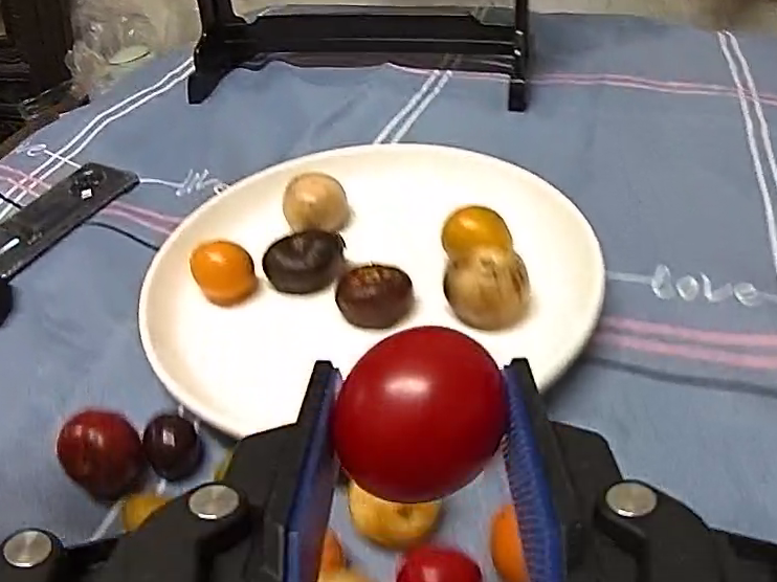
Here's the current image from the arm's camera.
deeper of the bright red tomato located at (419, 419) and the white plate located at (238, 366) ... The white plate
object width the bright red tomato located at (419, 419) ... 1.1 inches
straight-line distance the bright red tomato located at (419, 419) to the white plate located at (238, 366) ... 9.8 inches
viewer distance to the small red tomato located at (436, 579) ... 8.1 inches
